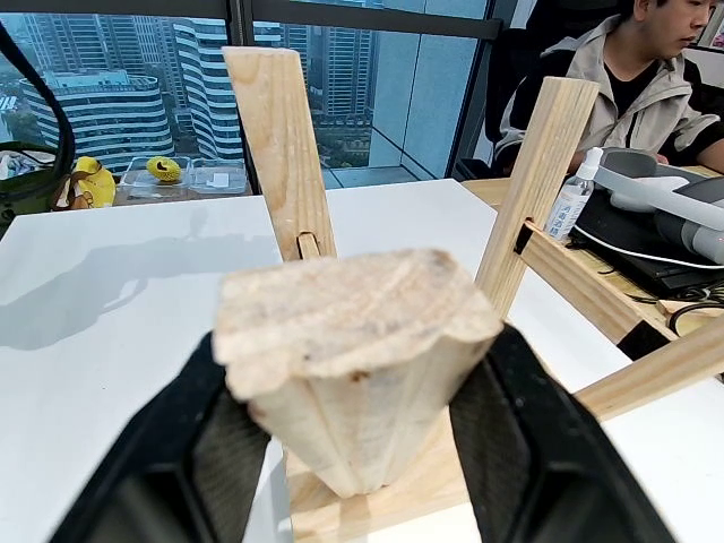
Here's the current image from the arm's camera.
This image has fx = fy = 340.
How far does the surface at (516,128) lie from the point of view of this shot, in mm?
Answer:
Roughly 1005 mm.
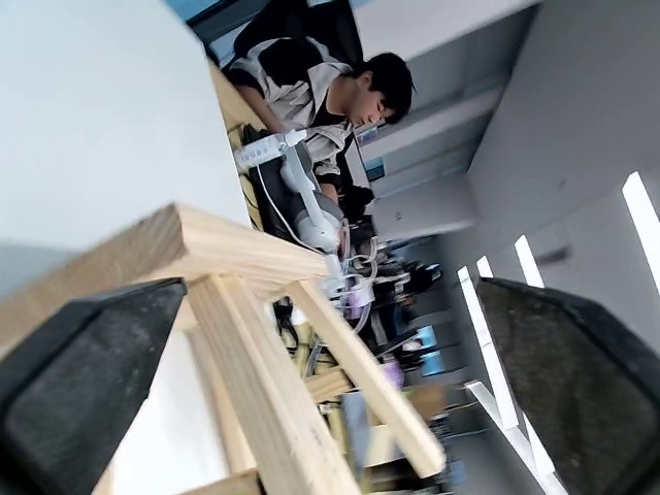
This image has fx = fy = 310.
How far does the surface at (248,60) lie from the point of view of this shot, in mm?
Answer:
Roughly 1029 mm.
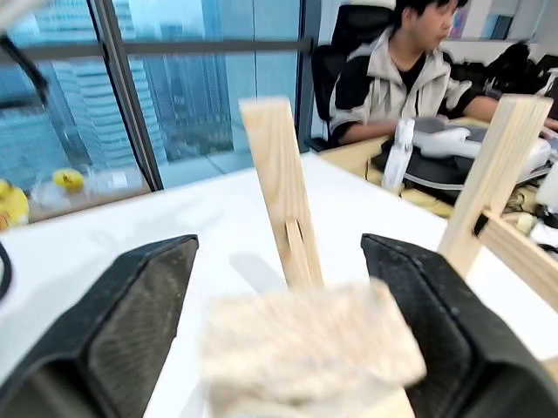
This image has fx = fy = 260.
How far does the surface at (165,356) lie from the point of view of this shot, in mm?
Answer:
Roughly 76 mm.
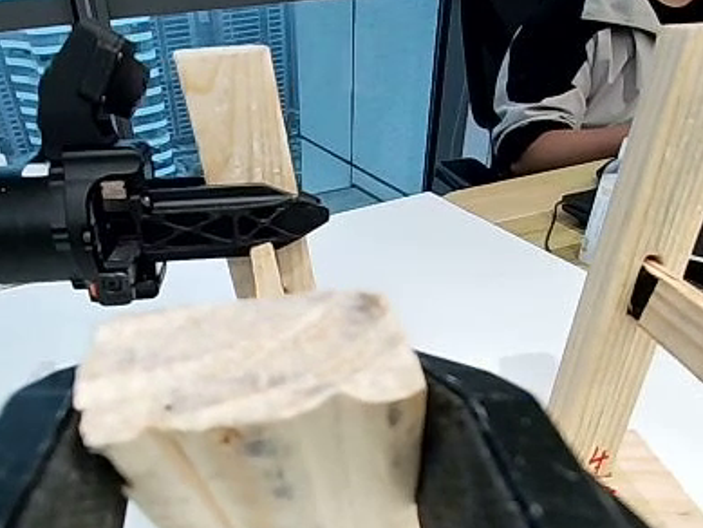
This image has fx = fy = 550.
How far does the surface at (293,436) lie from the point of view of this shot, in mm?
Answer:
Roughly 70 mm.
